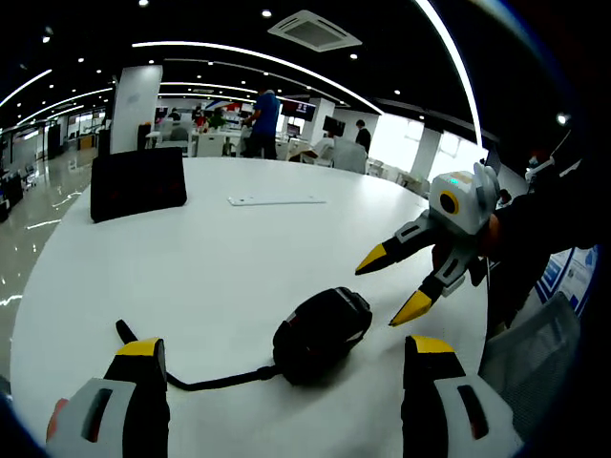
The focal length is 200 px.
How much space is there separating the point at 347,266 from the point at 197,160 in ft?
2.596

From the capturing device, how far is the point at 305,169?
40.66 inches

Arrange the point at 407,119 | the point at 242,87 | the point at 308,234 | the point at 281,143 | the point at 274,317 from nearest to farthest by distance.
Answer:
the point at 274,317
the point at 308,234
the point at 281,143
the point at 407,119
the point at 242,87

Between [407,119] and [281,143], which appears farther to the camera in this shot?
[407,119]

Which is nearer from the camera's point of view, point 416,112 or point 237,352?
point 237,352

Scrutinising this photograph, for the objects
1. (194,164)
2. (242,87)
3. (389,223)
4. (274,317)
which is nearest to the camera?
(274,317)

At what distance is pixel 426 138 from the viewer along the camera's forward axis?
13.760 ft

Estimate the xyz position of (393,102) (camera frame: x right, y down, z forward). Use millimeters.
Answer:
(2698, -3874, 4142)

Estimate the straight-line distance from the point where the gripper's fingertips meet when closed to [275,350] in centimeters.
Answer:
5.8

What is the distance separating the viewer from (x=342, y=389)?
0.158m

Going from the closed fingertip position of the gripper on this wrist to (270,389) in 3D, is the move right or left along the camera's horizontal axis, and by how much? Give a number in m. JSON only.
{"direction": "left", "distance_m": 0.026}

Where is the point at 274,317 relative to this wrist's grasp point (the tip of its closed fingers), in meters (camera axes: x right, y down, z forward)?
(-0.028, 0.027, 0.108)

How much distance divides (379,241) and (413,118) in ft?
20.152

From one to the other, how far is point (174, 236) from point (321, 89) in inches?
248.17

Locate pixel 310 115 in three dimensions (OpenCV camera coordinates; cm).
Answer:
(29.7, -254.1, 349.5)

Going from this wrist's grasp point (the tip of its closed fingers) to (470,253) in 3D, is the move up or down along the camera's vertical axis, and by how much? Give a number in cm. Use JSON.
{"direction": "up", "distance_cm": 4.8}

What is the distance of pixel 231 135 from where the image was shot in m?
2.751

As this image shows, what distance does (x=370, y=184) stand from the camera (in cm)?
113.5

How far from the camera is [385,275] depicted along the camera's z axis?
34.2 cm

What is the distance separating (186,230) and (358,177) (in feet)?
3.804

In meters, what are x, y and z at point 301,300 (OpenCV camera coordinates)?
(0.007, 0.073, 0.255)

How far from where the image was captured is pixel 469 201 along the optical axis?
14.0 centimetres

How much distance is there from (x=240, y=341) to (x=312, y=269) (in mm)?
164

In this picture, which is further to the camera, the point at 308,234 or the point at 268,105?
the point at 268,105

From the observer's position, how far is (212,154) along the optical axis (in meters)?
2.770

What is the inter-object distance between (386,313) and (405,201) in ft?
3.100

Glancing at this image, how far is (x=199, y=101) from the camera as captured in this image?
483.4 centimetres
